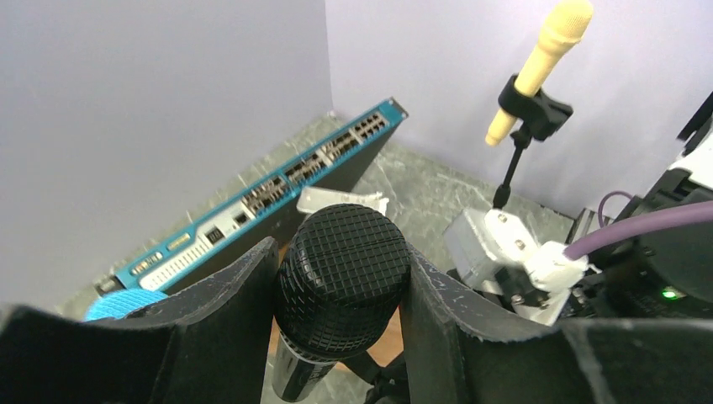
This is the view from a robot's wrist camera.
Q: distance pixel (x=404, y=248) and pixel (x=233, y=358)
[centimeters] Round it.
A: 6
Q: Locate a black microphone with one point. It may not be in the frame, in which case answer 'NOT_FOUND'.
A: (x=343, y=279)
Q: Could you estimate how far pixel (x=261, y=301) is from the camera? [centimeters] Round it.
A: 11
